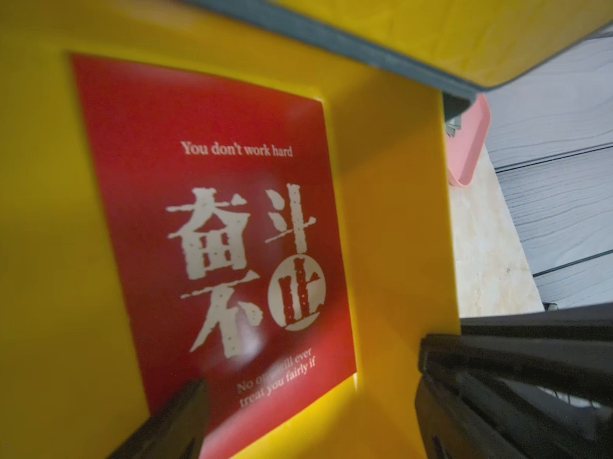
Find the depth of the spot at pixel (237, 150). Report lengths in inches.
Approx. 3.8 inches.
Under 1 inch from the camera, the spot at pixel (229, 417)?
No.
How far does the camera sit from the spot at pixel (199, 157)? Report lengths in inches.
Approx. 3.5 inches.
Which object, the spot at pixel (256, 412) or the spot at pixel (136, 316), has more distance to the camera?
The spot at pixel (256, 412).
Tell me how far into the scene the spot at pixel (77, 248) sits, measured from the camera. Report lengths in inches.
Approx. 2.8 inches.
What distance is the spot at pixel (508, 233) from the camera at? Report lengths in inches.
Approx. 18.1 inches.
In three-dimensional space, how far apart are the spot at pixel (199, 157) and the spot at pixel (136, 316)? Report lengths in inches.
Approx. 2.0 inches.
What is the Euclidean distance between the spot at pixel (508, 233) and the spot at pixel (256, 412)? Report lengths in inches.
Approx. 20.7 inches.
